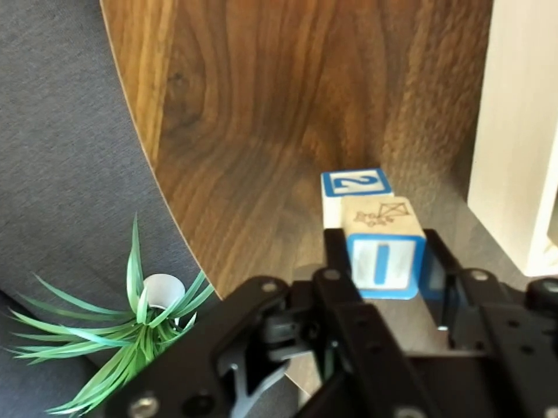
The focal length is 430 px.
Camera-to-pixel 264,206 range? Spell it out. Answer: Twenty-two centimetres
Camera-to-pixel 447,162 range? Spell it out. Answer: Twenty-one centimetres
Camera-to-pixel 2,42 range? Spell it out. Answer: Seventy-nine centimetres
